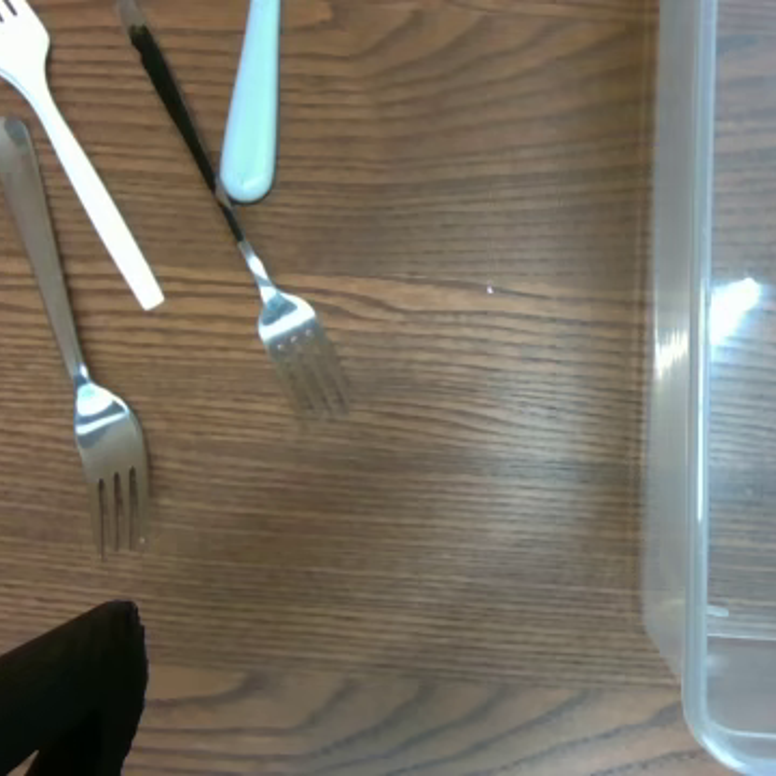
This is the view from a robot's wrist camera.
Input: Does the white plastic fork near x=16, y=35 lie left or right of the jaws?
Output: left
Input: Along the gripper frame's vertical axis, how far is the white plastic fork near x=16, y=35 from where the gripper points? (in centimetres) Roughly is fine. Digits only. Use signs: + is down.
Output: -8
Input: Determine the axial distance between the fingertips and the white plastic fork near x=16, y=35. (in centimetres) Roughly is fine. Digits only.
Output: 26
